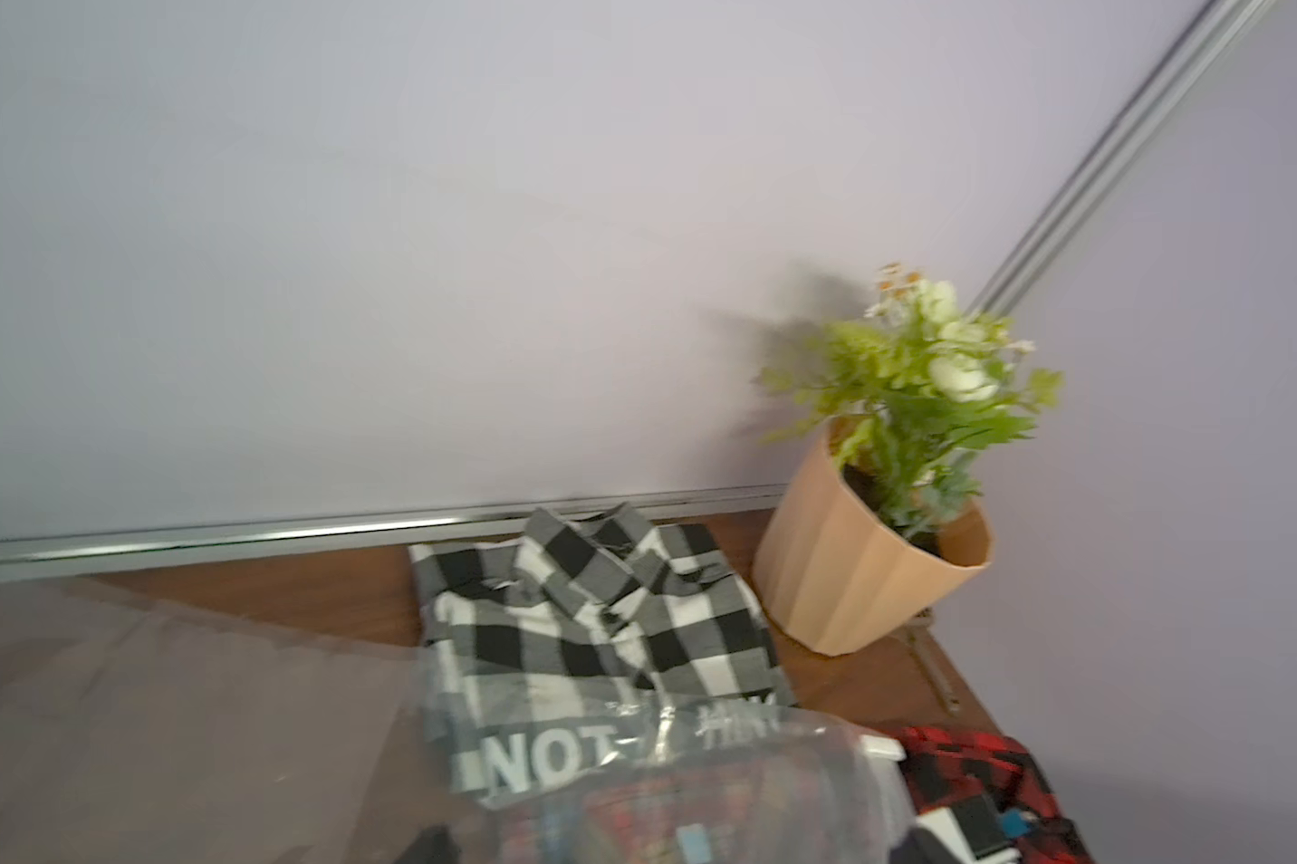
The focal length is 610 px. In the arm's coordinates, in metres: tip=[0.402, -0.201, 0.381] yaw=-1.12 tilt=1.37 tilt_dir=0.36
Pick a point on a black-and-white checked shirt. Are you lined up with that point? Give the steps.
Black-and-white checked shirt: pixel (588, 614)
Where the gripper would land if lowered vertically: below the picture
Offset right in the picture ≈ 0.069 m
Offset up in the picture ≈ 0.302 m
Picture right, in the arm's axes = (cos(yaw), sin(yaw)) = (cos(-1.12), sin(-1.12)) = (0.436, -0.900)
Picture up, in the arm's axes = (-sin(yaw), cos(yaw)) = (0.900, 0.436)
Move = offset right × picture right + offset up × picture up = 0.069 × (0.436, -0.900) + 0.302 × (0.900, 0.436) = (0.302, 0.070) m
New position = tip + move = (0.402, -0.201) + (0.302, 0.070) = (0.704, -0.131) m
Length of the move = √(0.302² + 0.070²) = 0.310 m
Lined up (within 0.02 m)? 0.310 ≥ 0.02, so no
